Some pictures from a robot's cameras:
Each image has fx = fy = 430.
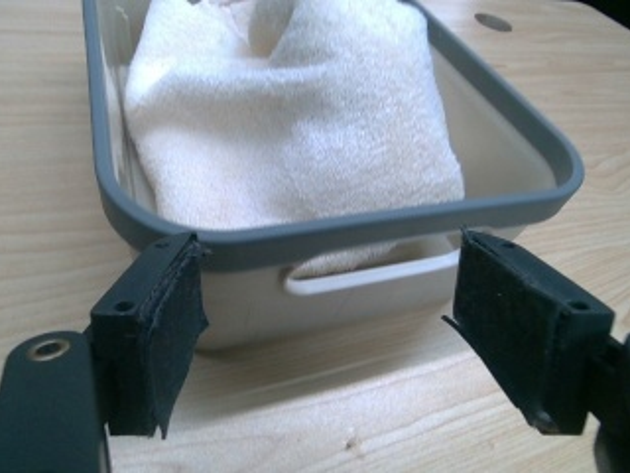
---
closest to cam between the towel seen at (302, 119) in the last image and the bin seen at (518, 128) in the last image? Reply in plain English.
The towel is in front.
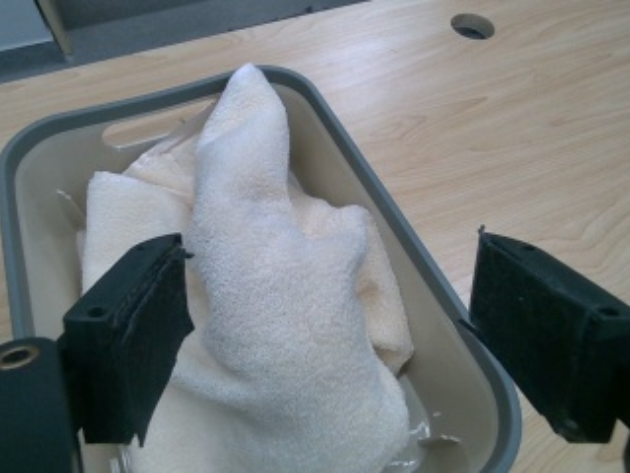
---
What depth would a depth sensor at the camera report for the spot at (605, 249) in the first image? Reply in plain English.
The camera is 300mm from the spot at (605, 249) in the first image.
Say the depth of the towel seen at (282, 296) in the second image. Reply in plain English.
I'd estimate 171mm.
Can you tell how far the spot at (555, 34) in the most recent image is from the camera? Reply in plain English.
It's about 495mm away.
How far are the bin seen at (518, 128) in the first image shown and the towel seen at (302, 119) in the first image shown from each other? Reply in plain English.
That's roughly 112mm.
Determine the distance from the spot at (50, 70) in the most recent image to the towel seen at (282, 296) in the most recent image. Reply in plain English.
It's about 1432mm.
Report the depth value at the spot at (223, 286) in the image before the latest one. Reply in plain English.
141mm, roughly.
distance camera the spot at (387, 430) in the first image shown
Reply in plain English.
Around 185mm.
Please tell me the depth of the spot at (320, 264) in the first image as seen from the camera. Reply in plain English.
Approximately 170mm.
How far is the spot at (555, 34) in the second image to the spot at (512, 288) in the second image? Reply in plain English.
Around 525mm, point to point.
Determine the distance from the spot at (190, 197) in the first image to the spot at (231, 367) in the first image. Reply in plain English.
That's roughly 77mm.
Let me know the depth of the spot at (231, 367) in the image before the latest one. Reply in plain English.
It's 187mm away.
